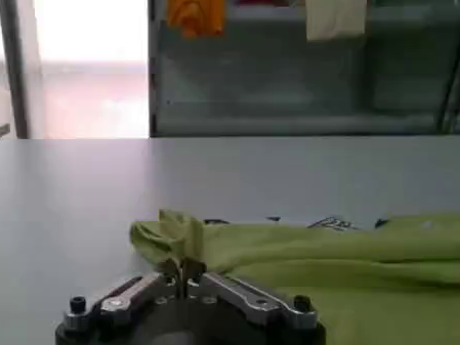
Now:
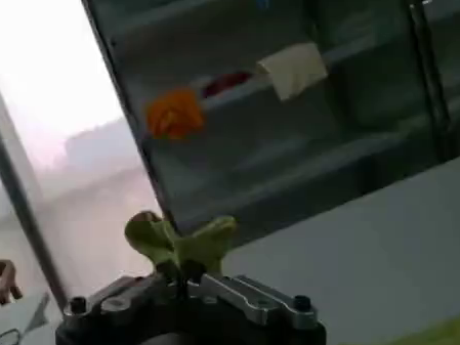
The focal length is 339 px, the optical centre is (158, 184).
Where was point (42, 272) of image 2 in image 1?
[15, 133]
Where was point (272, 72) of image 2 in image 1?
[309, 3]
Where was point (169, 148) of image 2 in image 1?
[180, 54]
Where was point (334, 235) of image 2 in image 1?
[294, 149]
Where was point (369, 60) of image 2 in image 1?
[412, 37]
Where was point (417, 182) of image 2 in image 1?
[393, 139]
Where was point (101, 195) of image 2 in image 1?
[98, 79]
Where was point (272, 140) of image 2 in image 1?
[281, 87]
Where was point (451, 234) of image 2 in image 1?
[397, 170]
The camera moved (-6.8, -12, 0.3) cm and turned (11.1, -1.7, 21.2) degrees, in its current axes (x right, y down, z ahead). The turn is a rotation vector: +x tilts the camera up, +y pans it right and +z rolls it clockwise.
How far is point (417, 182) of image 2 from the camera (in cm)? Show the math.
Match in image 1: (393, 139)
Lens distortion: small
Without the rotation = (393, 139) rotated by (-11.1, 1.7, -21.2) degrees = (380, 120)
Parallax in y = 120 - 182 = -62 px
Pixels from centre = 120 - 184 = -64 px
Depth = (focal length × move down - pixels from centre × move ahead) / parallax = (339 × (-12) - (-64) × 0.3) / (-62) = (-4068 - (-19.2)) / (-62) = -4048.8 / (-62) = 65.3 cm
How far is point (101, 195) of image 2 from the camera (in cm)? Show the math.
Match in image 1: (98, 79)
Lens distortion: small
Without the rotation = (98, 79) rotated by (-11.1, 1.7, -21.2) degrees = (89, 172)
Parallax in y = 172 - 195 = -23 px
Pixels from centre = 172 - 184 = -12 px
Depth = (focal length × move down - pixels from centre × move ahead) / parallax = (339 × (-12) - (-12) × 0.3) / (-23) = (-4068 - (-3.6)) / (-23) = -4064.4 / (-23) = 176.7 cm
